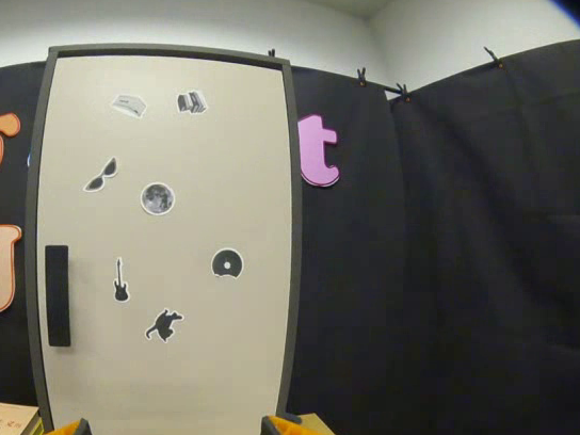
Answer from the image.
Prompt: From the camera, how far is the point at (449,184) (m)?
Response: 1.015 m

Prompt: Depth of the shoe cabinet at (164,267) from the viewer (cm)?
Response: 34.8 cm

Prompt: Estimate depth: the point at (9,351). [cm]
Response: 64.3 cm

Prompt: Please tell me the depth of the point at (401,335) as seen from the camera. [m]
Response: 1.078 m

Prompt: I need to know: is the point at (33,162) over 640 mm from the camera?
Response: no

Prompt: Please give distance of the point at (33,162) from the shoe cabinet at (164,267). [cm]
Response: 20.7 cm

